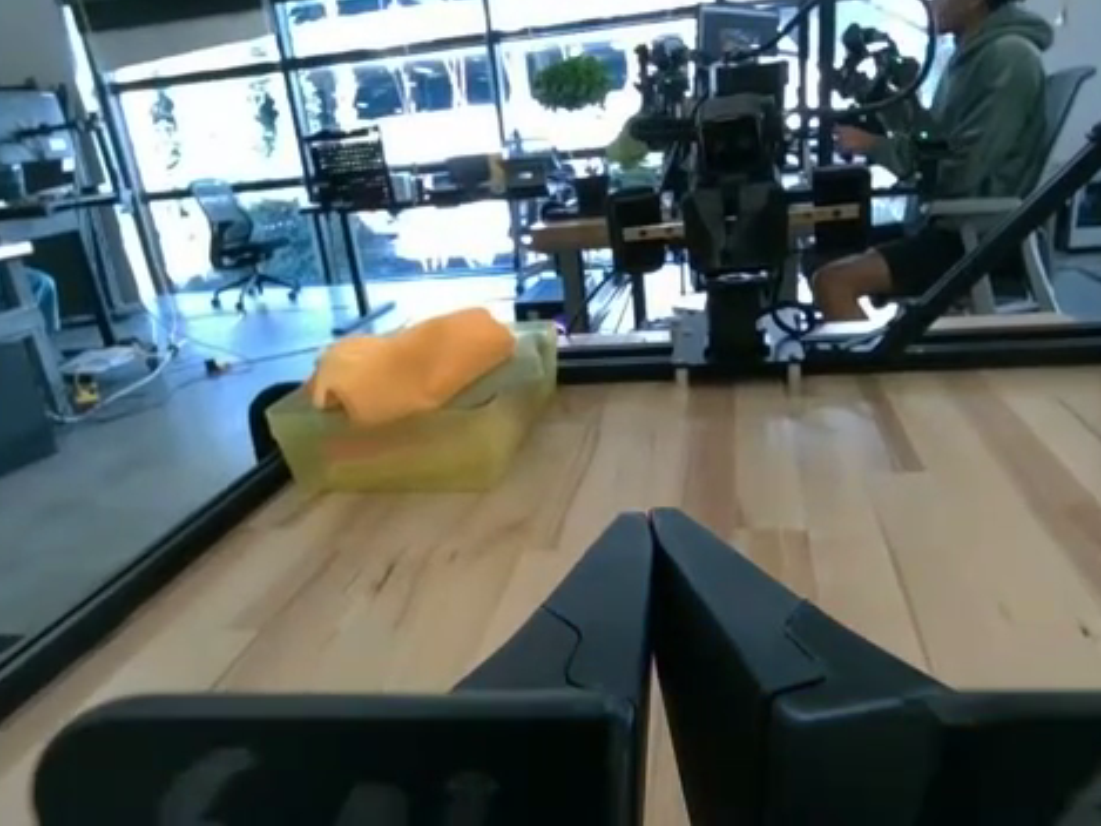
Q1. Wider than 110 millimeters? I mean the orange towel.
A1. No

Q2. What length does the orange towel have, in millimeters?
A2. 153 millimeters

